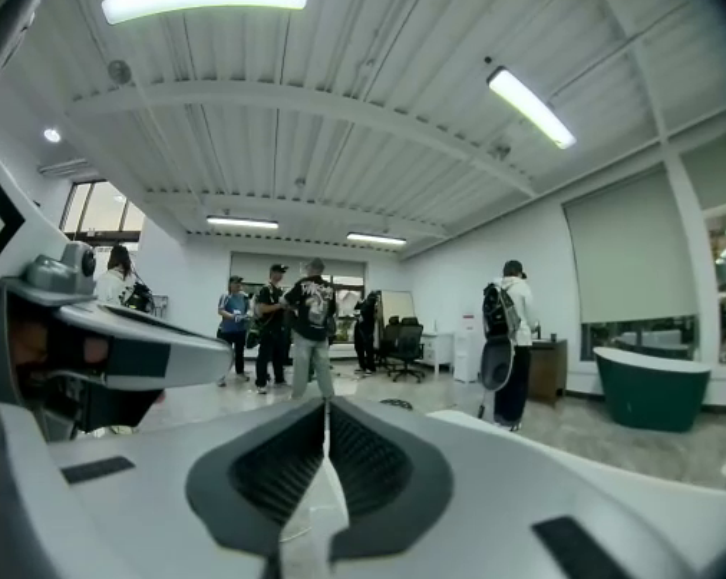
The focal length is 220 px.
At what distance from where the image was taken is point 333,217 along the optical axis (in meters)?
3.60

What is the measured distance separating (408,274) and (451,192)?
291.9 centimetres

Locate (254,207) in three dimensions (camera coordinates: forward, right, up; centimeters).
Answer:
(307.3, -170.9, 134.6)

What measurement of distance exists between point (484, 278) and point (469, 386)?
1.88 m

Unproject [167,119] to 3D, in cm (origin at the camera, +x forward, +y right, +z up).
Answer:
(128.1, -187.1, 174.0)

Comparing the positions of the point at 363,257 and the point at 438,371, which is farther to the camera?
the point at 363,257

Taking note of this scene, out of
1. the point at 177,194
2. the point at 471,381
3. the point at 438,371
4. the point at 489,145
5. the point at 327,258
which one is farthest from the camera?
the point at 327,258

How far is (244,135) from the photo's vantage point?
179.8 centimetres

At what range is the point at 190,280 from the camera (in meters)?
4.02

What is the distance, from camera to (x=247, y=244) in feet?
14.90

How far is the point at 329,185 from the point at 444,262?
308.0 cm

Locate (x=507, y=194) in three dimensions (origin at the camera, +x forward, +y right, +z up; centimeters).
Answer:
(307.4, 233.3, 148.6)

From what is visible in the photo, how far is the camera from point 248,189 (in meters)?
2.80

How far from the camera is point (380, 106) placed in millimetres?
1672

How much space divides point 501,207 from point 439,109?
2.18m

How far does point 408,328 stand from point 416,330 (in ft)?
0.62

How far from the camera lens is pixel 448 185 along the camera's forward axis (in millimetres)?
2979

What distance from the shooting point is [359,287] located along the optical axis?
17.874 feet

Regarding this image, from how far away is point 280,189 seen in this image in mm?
2898

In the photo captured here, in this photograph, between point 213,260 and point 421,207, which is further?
point 213,260

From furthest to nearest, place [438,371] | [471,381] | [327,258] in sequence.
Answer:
[327,258] > [438,371] > [471,381]

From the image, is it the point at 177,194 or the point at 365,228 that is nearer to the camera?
the point at 177,194

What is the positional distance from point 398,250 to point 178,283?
5552mm
